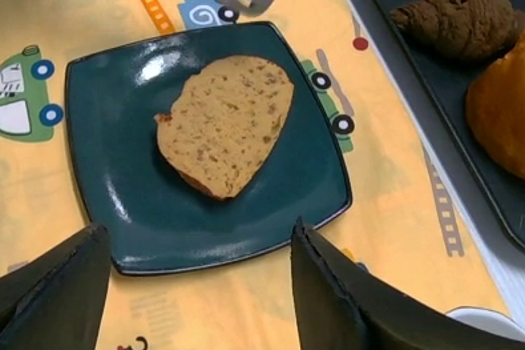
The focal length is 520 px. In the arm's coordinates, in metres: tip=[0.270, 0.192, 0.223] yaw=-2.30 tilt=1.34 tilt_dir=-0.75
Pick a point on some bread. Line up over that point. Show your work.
Bread: at (222, 124)
Spot straight below the gripper: (180, 344)
Offset right in the image ≈ 0.022 m
Offset up in the image ≈ 0.143 m
Image right, in the arm's axes = (cos(yaw), sin(yaw)) = (cos(-2.30), sin(-2.30)) = (-0.666, -0.746)
Image up, in the arm's axes = (-sin(yaw), cos(yaw)) = (0.746, -0.666)
Move = offset right · image right + offset up · image up = 0.022 · (-0.666, -0.746) + 0.143 · (0.746, -0.666) = (0.092, -0.112) m
New position = tip + move = (0.270, 0.192) + (0.092, -0.112) = (0.362, 0.080) m
Distance to move = √(0.092² + (-0.112)²) = 0.145 m
Lined up before moving (within 0.02 m)? 0.145 ≥ 0.02, so no
